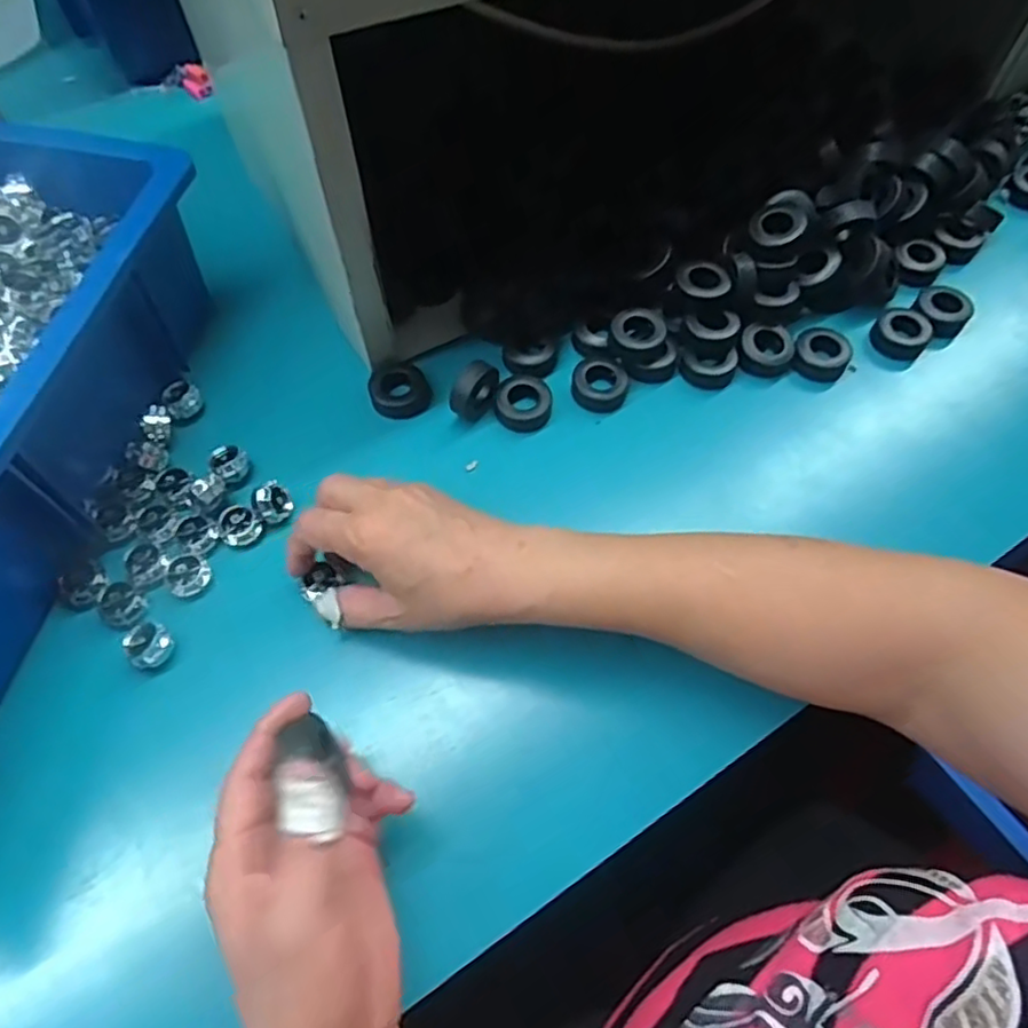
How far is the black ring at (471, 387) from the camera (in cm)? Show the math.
Endpoints: (491, 365), (459, 418)
Real size ≈ 4.1 cm
Size in the image = sqrt((491 - 459)^2 + (418 - 365)^2) = 62 px
Focal length ≈ 710 px
Depth = focal length * real size / size in the image = 710 * 4.1 / 62 = 47.0 cm
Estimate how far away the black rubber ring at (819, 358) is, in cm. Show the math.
Endpoints: (793, 355), (852, 355)
Real size ≈ 4.1 cm
Size in the image = 852 - 793 = 59 px
Depth = focal length * real size / size in the image = 710 * 4.1 / 59 = 49.3 cm
